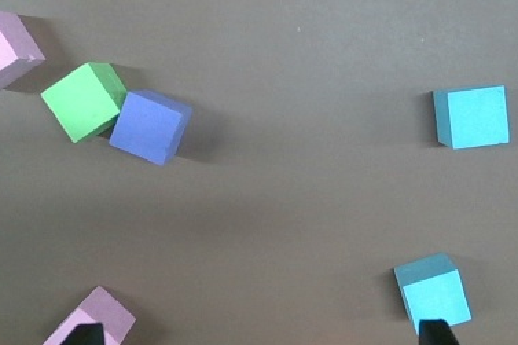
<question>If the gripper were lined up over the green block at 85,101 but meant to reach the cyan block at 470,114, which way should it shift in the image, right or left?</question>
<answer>right</answer>
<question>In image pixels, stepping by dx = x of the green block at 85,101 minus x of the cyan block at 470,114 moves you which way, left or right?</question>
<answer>left</answer>
